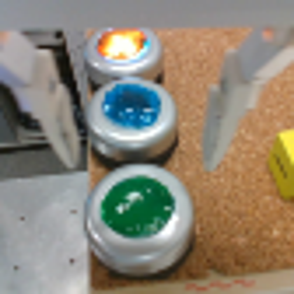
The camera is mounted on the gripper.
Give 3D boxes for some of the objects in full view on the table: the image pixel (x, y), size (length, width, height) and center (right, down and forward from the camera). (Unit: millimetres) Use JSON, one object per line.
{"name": "silver tin with green top", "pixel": [138, 222], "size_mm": [66, 65, 41], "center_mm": [-5, 46, 233]}
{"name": "silver tin with blue top", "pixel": [127, 120], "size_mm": [65, 63, 45], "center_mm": [-10, -17, 279]}

